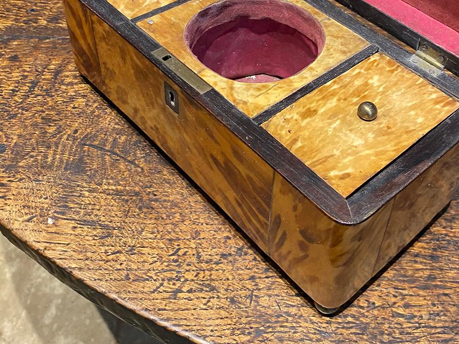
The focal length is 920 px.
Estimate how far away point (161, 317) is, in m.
0.528
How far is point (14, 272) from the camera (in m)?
0.904
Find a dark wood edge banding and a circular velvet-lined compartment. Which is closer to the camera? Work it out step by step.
Dark wood edge banding: at (254, 130), depth ≈ 53.3 cm
Circular velvet-lined compartment: at (254, 39), depth ≈ 65.8 cm
Comparison: 53.3 < 65.8
Answer: dark wood edge banding
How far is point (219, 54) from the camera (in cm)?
65.6
